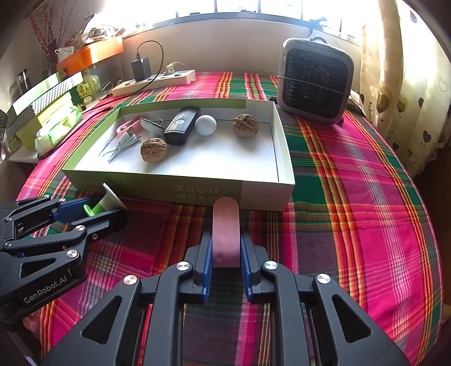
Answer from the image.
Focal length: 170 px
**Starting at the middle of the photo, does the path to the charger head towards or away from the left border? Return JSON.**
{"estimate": "towards"}

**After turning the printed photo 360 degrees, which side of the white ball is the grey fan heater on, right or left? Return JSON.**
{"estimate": "right"}

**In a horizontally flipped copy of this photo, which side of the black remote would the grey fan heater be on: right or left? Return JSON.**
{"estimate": "left"}

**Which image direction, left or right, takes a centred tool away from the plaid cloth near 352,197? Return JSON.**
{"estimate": "left"}

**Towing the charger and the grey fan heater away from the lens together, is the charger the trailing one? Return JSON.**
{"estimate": "no"}

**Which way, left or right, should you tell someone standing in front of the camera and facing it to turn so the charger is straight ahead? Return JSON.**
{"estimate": "right"}

